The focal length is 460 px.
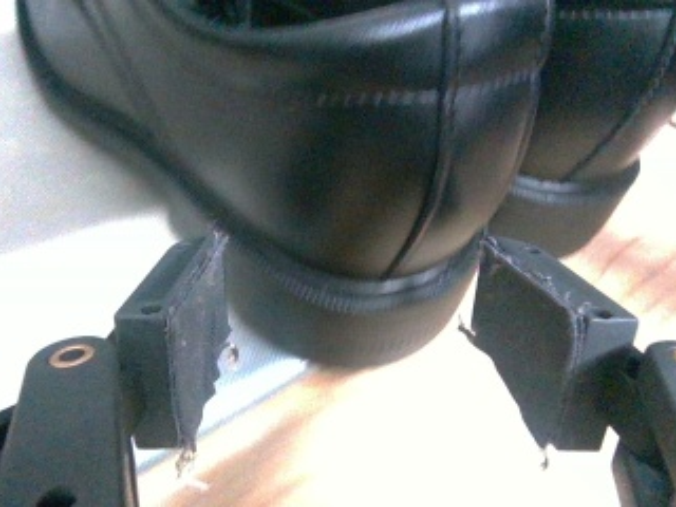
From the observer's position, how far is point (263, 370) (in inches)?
5.61

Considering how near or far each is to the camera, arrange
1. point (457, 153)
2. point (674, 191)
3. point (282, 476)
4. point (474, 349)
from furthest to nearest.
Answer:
point (674, 191) > point (474, 349) > point (282, 476) > point (457, 153)

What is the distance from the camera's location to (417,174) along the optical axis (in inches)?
4.14

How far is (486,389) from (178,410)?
0.113m

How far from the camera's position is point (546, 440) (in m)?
0.082

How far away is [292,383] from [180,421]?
0.073 metres

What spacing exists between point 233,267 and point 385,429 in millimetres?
68

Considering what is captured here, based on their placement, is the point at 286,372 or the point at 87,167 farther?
the point at 87,167

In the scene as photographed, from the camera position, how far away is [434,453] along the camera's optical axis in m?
0.141

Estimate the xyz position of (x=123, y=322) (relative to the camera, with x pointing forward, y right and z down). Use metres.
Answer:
(0.068, -0.033, 0.010)

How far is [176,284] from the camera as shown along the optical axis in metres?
0.079

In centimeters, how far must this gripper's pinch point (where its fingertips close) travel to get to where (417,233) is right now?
1.8

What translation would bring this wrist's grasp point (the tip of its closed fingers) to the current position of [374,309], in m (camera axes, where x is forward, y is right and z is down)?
(0.017, 0.007, 0.014)

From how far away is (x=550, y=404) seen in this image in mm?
81

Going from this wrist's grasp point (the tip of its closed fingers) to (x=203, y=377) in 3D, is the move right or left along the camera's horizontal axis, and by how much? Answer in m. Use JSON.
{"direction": "left", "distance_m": 0.029}

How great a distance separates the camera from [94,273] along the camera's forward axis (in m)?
0.151

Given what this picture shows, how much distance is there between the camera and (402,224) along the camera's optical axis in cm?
11.4

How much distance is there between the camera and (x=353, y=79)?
0.302 feet

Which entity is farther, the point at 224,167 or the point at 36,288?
the point at 36,288

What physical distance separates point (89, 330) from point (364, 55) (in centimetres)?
11.6

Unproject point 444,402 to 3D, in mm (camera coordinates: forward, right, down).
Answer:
(150, 34, 48)

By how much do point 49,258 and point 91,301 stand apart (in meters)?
0.023

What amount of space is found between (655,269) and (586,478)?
0.102m

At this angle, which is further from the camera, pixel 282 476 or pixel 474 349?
pixel 474 349

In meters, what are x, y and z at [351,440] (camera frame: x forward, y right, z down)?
(0.138, 0.004, 0.056)

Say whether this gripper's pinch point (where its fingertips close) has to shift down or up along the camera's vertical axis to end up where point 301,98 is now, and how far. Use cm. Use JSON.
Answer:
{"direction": "up", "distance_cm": 3.5}

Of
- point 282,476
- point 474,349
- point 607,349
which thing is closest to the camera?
point 607,349
